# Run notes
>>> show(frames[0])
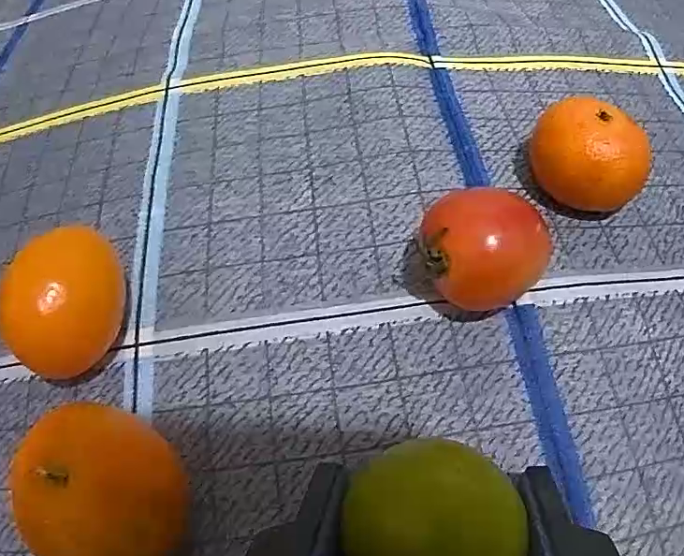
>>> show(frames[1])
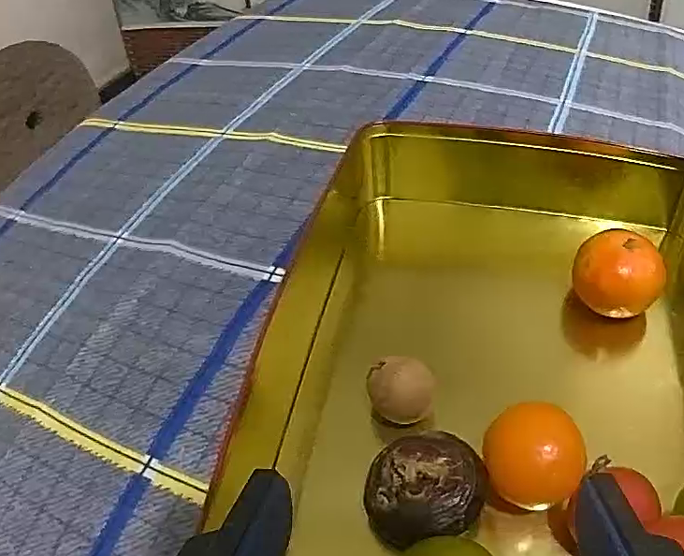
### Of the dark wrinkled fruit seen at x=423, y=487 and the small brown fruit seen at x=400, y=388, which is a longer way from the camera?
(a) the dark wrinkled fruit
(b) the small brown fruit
(b)

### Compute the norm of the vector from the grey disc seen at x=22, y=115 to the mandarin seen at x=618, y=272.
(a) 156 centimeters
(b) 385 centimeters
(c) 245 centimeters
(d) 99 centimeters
(a)

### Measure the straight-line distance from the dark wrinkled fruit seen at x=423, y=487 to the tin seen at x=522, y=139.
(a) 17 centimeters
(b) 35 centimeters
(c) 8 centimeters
(a)

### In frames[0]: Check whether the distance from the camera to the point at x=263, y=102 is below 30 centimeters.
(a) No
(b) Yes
(b)

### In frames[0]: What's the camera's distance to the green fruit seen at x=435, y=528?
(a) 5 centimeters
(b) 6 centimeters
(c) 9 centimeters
(c)

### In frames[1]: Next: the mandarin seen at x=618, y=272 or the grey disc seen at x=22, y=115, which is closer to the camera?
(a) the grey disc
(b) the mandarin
(b)

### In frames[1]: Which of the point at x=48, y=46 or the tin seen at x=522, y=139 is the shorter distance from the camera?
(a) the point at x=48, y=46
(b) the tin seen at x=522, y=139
(b)

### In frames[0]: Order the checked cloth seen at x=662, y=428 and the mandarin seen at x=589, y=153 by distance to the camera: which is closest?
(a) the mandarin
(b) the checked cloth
(b)

